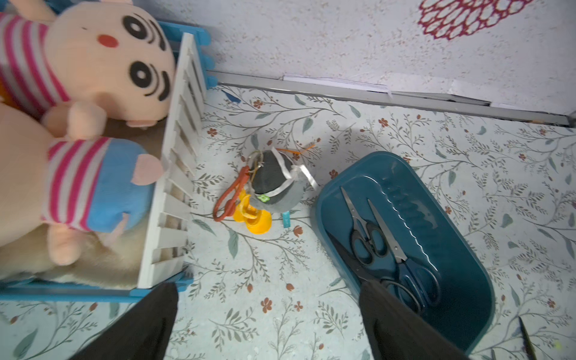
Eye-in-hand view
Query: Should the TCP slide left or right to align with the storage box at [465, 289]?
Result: right
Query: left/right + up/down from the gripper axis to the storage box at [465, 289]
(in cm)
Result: 26.1 centimeters right, then 16.3 centimeters down
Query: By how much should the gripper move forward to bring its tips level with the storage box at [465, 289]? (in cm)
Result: approximately 11.8 centimeters
